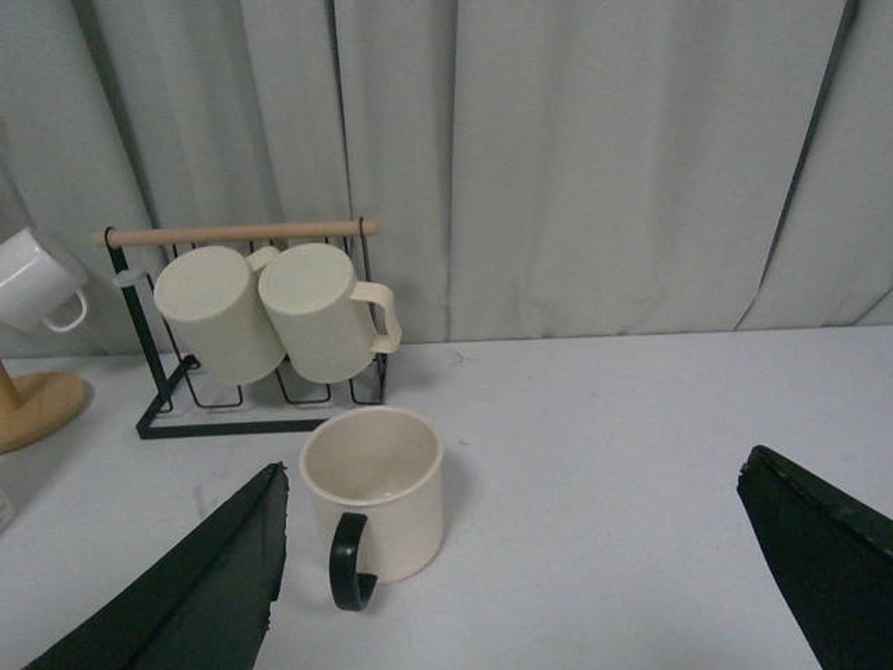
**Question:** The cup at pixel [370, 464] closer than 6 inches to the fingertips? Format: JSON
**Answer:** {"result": false}

